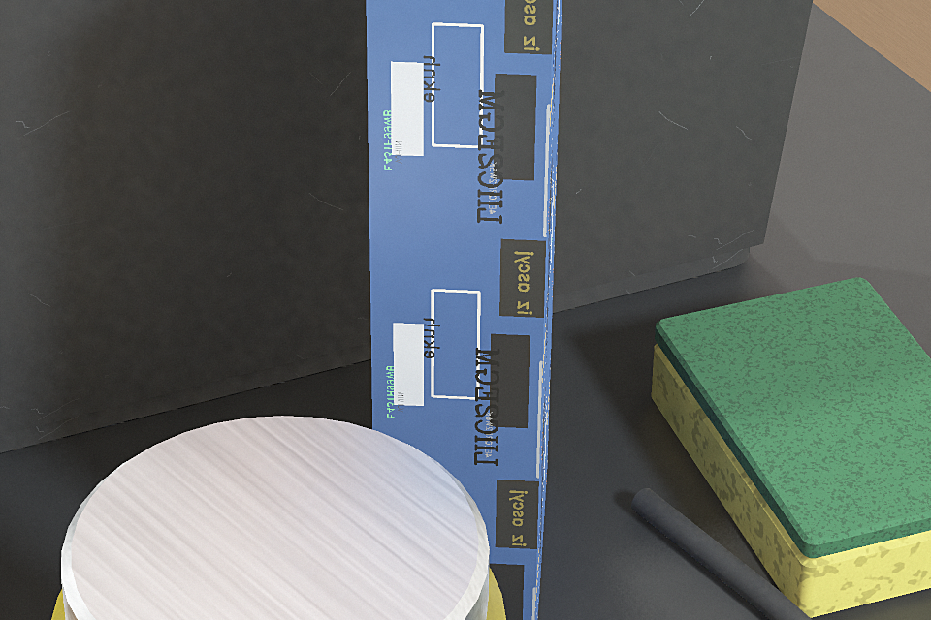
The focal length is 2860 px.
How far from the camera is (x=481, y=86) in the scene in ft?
1.817

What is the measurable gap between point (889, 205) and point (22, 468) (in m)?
0.261

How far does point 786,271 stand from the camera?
2.592ft

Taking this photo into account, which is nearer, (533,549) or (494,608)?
(494,608)

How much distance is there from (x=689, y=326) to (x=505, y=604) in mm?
121

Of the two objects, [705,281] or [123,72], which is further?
[705,281]

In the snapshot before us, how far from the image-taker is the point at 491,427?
23.78 inches

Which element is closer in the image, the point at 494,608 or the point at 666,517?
the point at 494,608

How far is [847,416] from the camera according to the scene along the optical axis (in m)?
0.697

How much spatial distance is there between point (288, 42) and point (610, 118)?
10.1cm

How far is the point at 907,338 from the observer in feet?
2.372

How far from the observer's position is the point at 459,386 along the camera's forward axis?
23.54 inches

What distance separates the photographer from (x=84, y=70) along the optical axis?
25.37 inches

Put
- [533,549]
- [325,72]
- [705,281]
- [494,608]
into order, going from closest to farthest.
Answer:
[494,608]
[533,549]
[325,72]
[705,281]

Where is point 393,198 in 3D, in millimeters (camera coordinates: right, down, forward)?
(-14, -22, 571)

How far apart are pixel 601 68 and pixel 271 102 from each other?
89 millimetres

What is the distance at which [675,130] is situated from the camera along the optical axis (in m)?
0.739

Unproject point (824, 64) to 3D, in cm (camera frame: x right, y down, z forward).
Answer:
(11.0, -7.5, 87.8)

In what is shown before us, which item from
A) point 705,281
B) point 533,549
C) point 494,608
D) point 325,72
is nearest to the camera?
point 494,608

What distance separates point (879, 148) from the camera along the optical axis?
0.840 metres

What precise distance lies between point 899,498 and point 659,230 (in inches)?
4.87

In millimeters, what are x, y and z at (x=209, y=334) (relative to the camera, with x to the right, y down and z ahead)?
(-64, 6, 722)

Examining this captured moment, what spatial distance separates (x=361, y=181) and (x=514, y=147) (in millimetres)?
148
